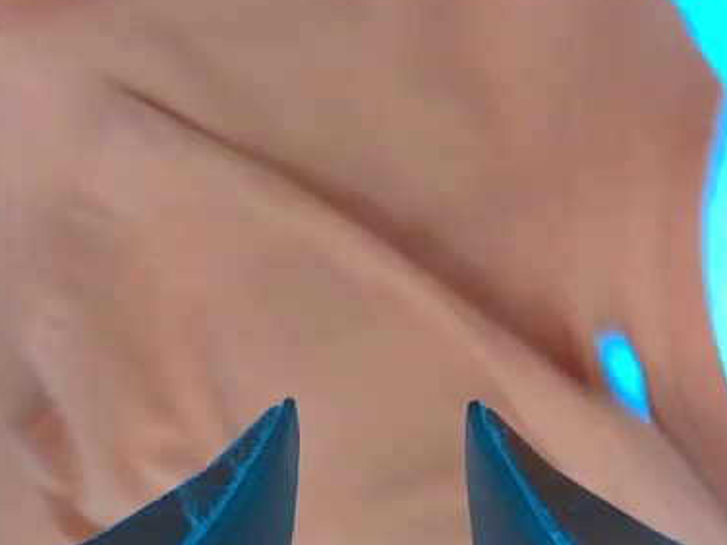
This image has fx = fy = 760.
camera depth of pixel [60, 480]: 0.288 meters
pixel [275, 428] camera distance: 0.129 meters
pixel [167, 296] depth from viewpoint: 0.260 meters
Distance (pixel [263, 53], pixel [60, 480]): 0.178 meters
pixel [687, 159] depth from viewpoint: 0.222 meters
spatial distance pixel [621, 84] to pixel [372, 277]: 0.096 meters
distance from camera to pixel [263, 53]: 0.234 meters
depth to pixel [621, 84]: 0.220 meters
